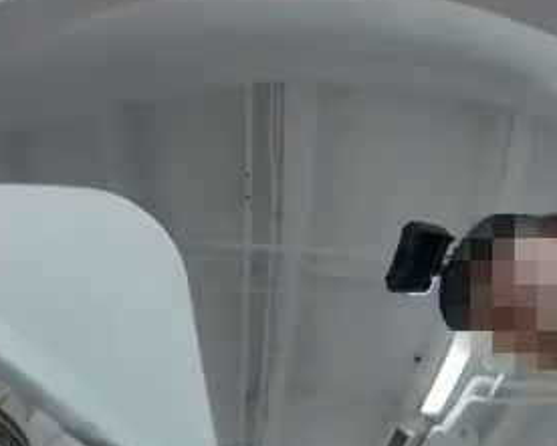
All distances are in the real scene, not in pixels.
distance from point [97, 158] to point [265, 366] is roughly 239.8 cm
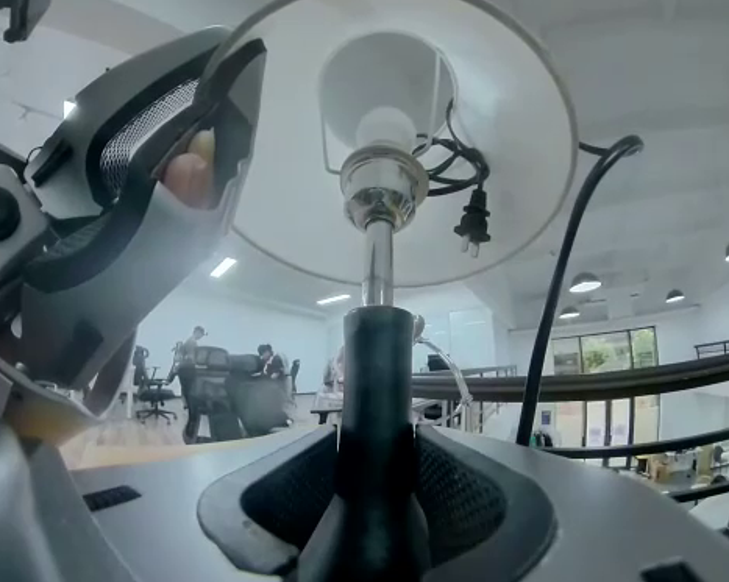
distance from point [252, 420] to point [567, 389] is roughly 152.2 cm
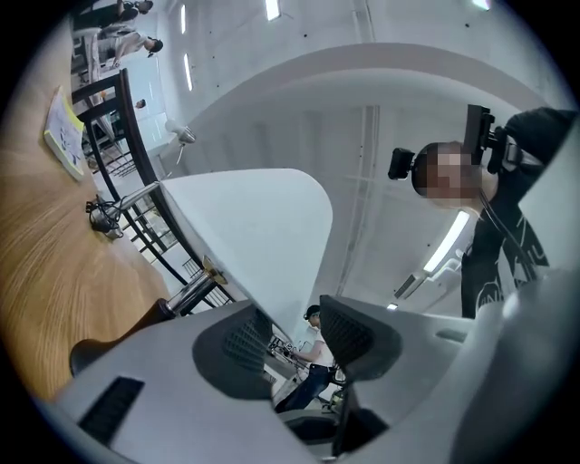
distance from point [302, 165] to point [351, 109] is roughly 144.0 cm
